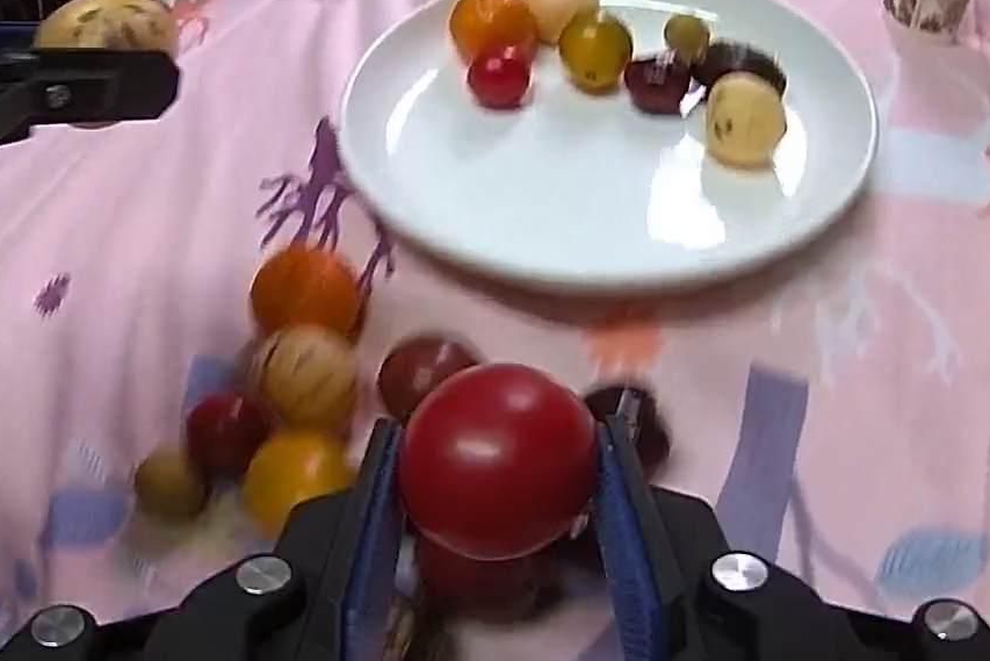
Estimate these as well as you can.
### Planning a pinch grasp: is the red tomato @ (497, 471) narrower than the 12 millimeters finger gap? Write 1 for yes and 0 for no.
0

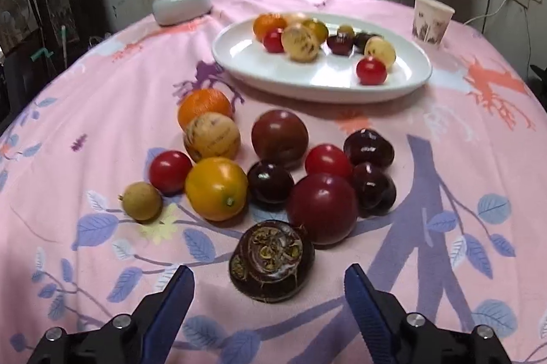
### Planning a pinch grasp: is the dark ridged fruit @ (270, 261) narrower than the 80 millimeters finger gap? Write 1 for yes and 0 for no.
1

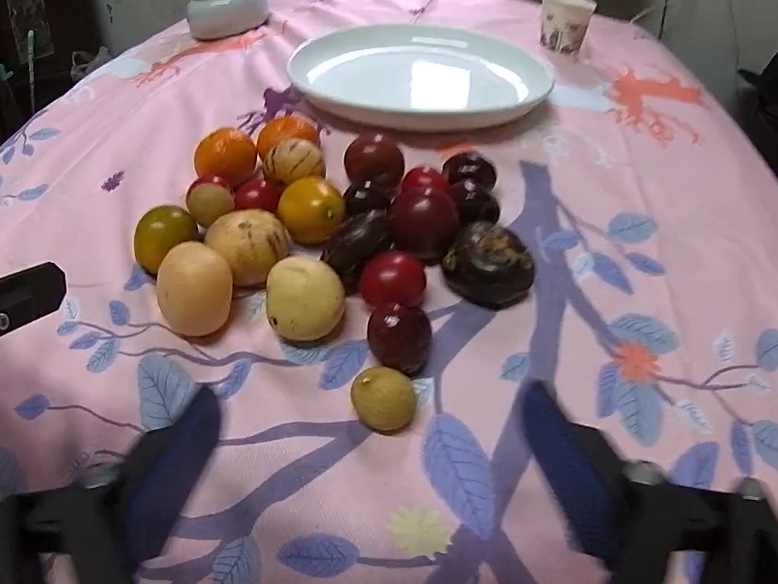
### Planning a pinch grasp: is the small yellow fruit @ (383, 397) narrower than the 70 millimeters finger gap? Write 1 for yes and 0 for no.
1

